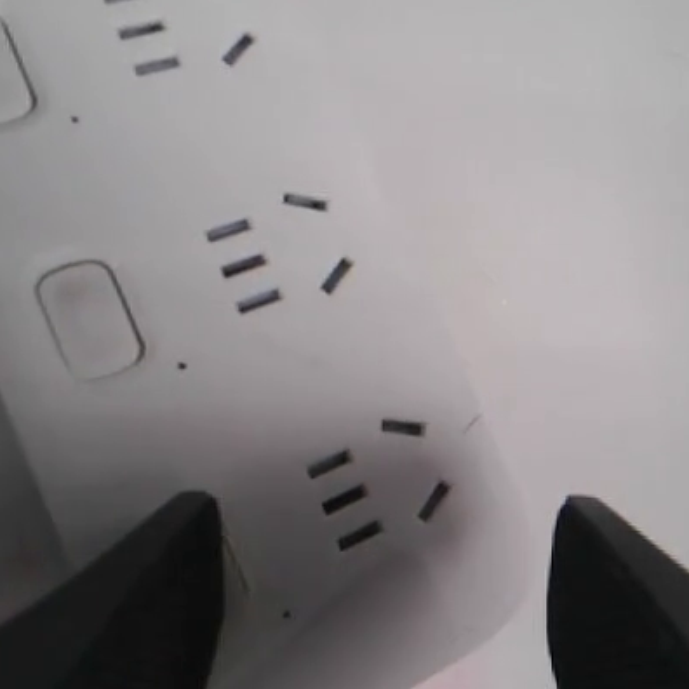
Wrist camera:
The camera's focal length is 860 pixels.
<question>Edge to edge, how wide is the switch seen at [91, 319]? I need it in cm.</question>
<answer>approximately 1.1 centimetres</answer>
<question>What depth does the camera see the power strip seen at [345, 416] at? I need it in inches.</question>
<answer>approximately 5.6 inches</answer>
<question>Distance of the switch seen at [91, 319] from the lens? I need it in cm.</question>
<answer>approximately 13.2 centimetres</answer>
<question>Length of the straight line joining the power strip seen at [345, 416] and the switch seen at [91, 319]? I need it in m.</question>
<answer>approximately 0.043 metres</answer>
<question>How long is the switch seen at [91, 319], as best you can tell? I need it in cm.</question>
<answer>approximately 1.8 centimetres</answer>
